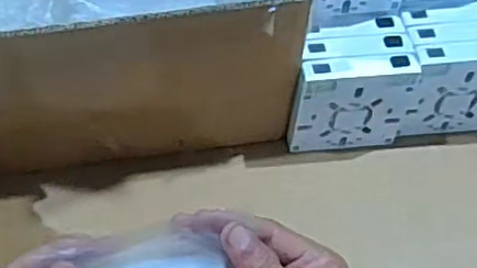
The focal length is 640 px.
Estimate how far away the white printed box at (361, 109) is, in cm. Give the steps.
Edge pixels: (292, 110), (412, 102)
Actual size: about 9.4 cm
Size in the image = sqrt((412 - 292)^2 + (110 - 102)^2) = 120 px
Distance from the camera = focal length * actual size / size in the image = 640 * 9.4 / 120 = 50.1 cm
